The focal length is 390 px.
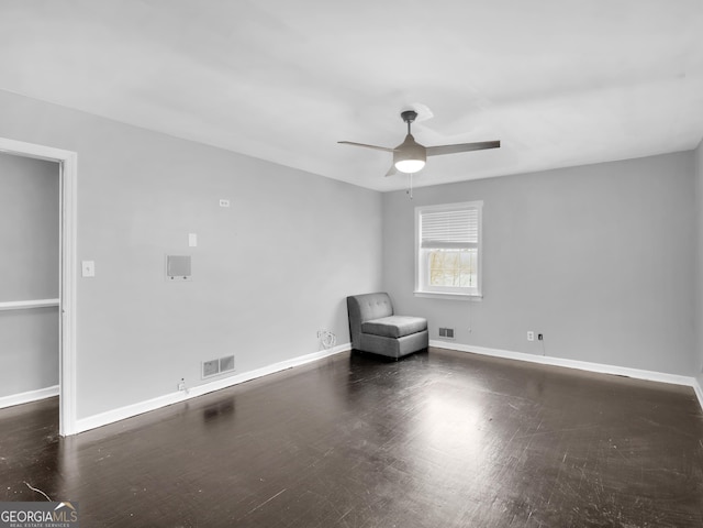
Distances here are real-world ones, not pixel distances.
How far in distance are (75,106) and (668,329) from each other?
601 cm

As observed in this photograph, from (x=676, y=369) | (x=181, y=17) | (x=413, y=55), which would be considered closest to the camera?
(x=181, y=17)

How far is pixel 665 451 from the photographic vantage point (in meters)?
2.72

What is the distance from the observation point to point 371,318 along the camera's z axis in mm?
5668

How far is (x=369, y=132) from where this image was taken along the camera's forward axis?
3.48 m

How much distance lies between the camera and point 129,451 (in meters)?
2.73

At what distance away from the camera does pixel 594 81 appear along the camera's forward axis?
8.34 ft

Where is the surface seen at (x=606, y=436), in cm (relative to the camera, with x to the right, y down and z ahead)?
(194, 131, 296)

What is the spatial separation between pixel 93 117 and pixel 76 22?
1.41 meters

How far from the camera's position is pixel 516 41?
81.7 inches

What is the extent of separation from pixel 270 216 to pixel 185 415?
230 centimetres

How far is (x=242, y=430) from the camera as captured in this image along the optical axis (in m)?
3.09

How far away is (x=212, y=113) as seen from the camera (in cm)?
310

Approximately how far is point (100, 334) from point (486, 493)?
306cm

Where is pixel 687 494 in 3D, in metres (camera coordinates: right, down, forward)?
(1.91, 1.31, 2.22)

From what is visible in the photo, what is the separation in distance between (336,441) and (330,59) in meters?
2.58

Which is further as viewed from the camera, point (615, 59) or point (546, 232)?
point (546, 232)

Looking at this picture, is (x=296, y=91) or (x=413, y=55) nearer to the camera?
(x=413, y=55)

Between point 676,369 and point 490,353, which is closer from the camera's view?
point 676,369

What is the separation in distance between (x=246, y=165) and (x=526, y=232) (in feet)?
11.9

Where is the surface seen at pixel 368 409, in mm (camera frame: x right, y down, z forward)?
(153, 1306, 3492)

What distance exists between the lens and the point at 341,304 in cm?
564

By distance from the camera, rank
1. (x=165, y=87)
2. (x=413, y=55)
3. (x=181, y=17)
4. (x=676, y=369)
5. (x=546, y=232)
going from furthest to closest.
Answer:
(x=546, y=232), (x=676, y=369), (x=165, y=87), (x=413, y=55), (x=181, y=17)
